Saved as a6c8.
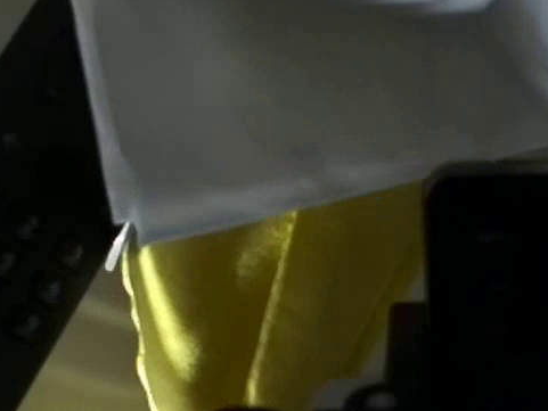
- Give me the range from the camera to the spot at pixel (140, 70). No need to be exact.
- Approximately 16 centimetres.
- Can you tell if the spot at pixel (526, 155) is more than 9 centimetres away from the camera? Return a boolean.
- true
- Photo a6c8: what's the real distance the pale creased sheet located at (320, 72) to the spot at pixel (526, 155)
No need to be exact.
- About 6 centimetres, straight-line.
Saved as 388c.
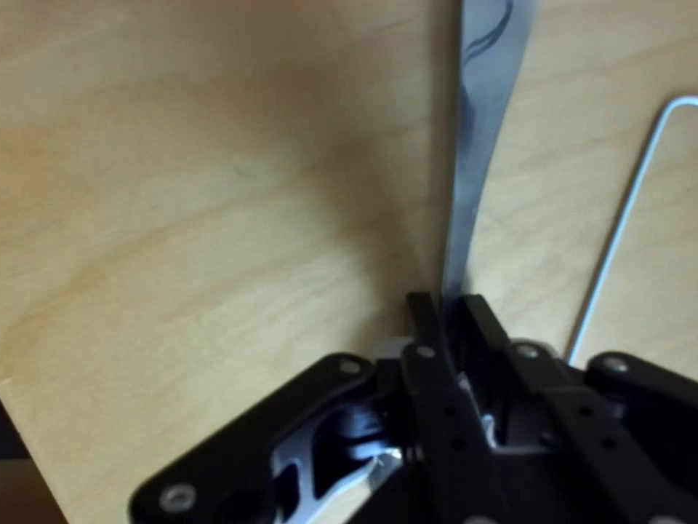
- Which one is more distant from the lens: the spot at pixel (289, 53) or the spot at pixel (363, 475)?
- It's the spot at pixel (289, 53).
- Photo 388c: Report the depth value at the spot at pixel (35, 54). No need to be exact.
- 15 centimetres from the camera.
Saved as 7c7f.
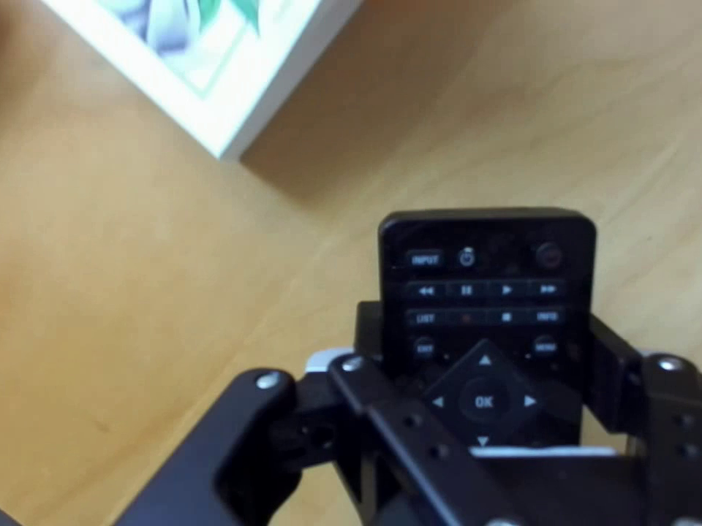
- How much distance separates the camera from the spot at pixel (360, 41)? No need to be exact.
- 19 centimetres.
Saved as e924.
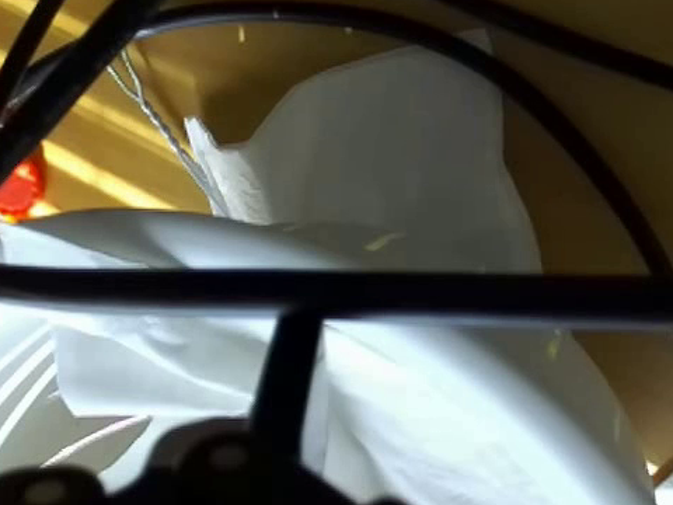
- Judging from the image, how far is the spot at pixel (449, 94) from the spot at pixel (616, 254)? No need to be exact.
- They're about 8 centimetres apart.
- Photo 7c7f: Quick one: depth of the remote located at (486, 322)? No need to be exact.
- About 14 centimetres from the camera.
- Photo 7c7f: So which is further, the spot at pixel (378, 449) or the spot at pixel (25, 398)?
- I think the spot at pixel (25, 398).
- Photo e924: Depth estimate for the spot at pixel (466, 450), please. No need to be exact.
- Roughly 24 centimetres.
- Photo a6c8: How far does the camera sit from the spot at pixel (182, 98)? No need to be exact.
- It's roughly 17 centimetres from the lens.
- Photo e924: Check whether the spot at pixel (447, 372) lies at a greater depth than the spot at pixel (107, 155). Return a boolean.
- false
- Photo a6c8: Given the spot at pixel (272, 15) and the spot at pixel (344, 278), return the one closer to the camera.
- The spot at pixel (272, 15) is nearer the lens.
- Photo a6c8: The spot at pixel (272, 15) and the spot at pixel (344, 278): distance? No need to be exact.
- Best guess: 7 centimetres.
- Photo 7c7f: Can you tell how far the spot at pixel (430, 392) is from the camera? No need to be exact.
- About 14 centimetres from the camera.
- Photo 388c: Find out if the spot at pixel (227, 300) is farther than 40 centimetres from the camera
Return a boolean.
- false
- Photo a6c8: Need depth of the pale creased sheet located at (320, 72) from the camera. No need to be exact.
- Maybe 18 centimetres.
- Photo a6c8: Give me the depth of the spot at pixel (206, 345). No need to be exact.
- That's 20 centimetres.
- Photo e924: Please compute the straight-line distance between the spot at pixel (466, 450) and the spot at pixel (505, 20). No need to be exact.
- Roughly 16 centimetres in a straight line.
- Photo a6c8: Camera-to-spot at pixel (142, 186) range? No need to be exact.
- 16 centimetres or so.
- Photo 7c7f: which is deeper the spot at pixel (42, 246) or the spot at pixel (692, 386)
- The spot at pixel (42, 246) sits farther back.
